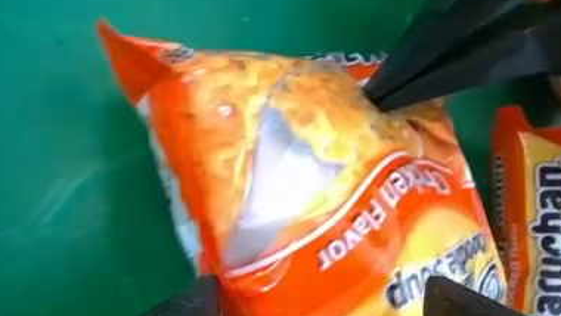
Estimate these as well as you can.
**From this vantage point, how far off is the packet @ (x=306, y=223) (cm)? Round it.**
12 cm

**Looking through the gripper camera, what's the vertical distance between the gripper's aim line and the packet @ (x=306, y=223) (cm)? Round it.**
up: 1 cm

